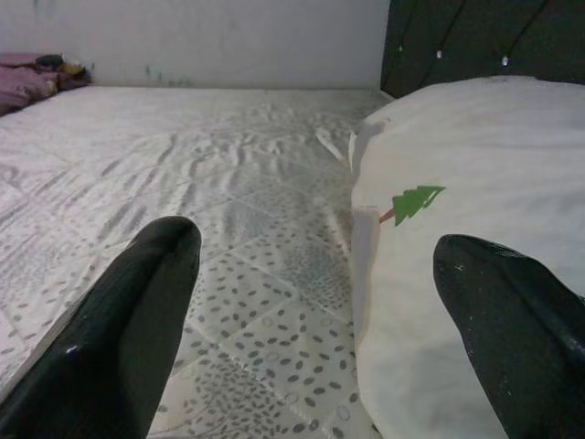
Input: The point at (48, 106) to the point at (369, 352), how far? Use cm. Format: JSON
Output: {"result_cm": 110.1}
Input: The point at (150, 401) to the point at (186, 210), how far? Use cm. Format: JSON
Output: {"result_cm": 45.2}
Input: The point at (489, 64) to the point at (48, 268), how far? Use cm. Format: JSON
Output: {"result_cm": 82.4}
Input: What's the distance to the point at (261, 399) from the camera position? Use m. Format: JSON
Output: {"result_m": 0.260}
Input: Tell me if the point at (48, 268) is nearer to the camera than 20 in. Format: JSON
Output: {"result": true}
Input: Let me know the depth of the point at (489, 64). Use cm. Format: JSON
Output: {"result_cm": 74.7}
